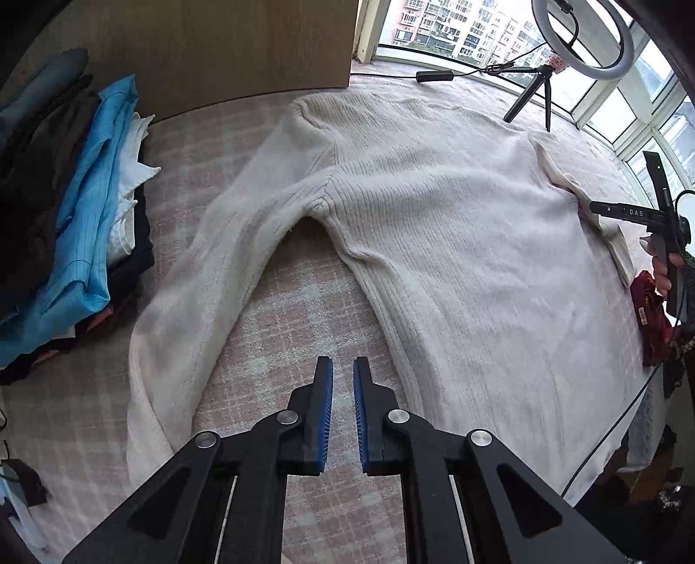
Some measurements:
Distance of the point at x=329, y=324 from the lens (millimeters)? Number only. Answer: 183
Point to the cream ribbed sweater, then give the depth in millimeters. Answer: x=439, y=243, 220 mm
Tell me by how much the point at x=494, y=199 is farther from the camera than the pink plaid cloth at x=300, y=304. (Unit: millimeters) Number only. Answer: 72
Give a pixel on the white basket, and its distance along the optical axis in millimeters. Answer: White basket not found.
